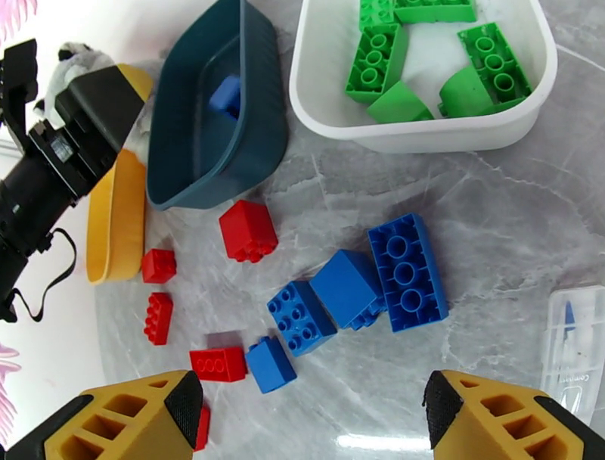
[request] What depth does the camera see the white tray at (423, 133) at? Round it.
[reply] 14 cm.
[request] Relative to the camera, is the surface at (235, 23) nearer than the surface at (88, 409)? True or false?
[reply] False.
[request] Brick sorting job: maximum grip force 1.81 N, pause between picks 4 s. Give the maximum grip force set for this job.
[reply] The maximum grip force is 1.81 N.
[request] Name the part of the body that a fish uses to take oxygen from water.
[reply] A fish uses its gills to take oxygen from water.
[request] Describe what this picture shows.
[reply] Red and blue toy bricks lie on a grey marbled surface near a white container of green bricks, a dark blue container with a blue brick in it and a yellow container, with yellow and black gripper fingers at the bottom and another black and yellow device at the left.
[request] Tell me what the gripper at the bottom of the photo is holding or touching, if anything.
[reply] Nothing clearly held
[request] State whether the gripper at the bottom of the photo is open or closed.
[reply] The gripper is open.
